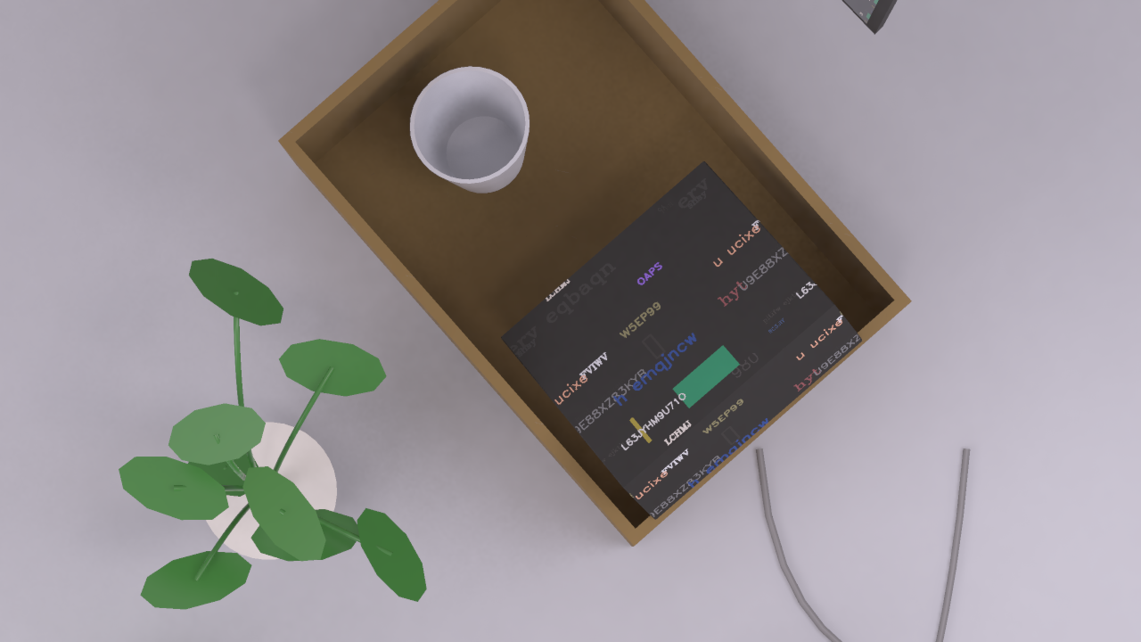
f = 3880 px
direct distance the box @ column 680, row 340–the cup @ column 471, row 128 (m):
0.3
point column 411, row 593 to point column 469, row 21 dist (m):
0.5
the cup @ column 471, row 128 depth estimate (m):
2.9
viewer distance to the box @ column 680, row 340 (m):
2.7
range to point column 667, row 262 (m):
2.7
point column 878, row 425 depth (from camera) (m):
2.9
